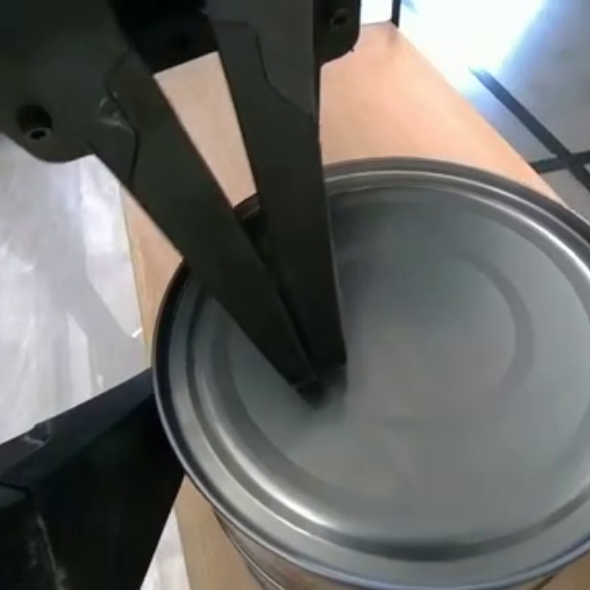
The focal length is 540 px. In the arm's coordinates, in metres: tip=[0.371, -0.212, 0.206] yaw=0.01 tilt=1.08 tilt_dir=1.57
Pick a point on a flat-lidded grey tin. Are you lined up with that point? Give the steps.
Flat-lidded grey tin: at (469, 464)
Spot straight below the gripper: (418, 387)
Gap right in the image ≈ 0.004 m
Gap up in the image ≈ -0.023 m
Image right, in the arm's axes = (cos(yaw), sin(yaw)) = (cos(0.01), sin(0.01)) = (1.000, 0.010)
Image up, in the arm's axes = (-sin(yaw), cos(yaw)) = (-0.010, 1.000)
Move = gap right × image right + gap up × image up = 0.004 × (1.000, 0.010) + (-0.023) × (-0.010, 1.000) = (0.004, -0.023) m
Target = tip + move = (0.371, -0.212) + (0.004, -0.023) = (0.375, -0.235) m
Length of the move = √(0.004² + (-0.023)²) = 0.023 m
Lined up (within 0.02 m)? 0.023 ≥ 0.02, so no
